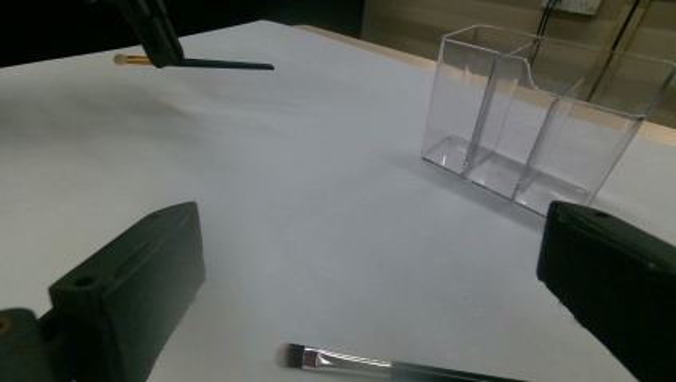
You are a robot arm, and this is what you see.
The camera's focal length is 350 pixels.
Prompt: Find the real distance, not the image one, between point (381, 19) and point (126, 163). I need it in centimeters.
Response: About 173.0 cm.

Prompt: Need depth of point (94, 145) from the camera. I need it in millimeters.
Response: About 309 mm.

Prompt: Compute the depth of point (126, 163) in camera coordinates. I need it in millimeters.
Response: About 288 mm.

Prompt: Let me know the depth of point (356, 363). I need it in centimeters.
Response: About 15.9 cm.

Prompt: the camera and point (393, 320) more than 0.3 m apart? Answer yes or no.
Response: No.

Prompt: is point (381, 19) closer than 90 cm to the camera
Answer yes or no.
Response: No.

